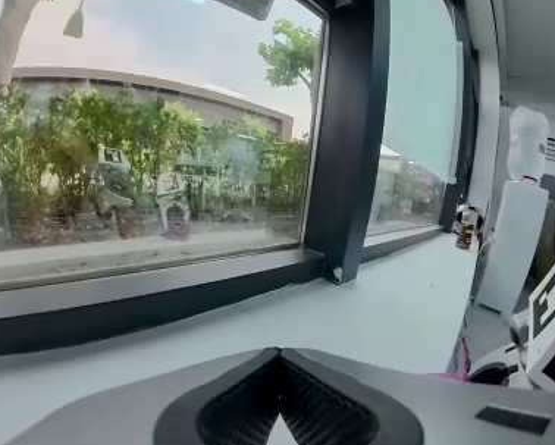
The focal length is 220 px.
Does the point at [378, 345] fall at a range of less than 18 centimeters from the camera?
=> no
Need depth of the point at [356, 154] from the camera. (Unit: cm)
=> 40.4
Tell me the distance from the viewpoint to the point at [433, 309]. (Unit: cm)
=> 37.7
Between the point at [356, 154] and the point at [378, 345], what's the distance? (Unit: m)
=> 0.331
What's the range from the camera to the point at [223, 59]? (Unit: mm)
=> 333
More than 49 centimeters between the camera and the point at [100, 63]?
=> no
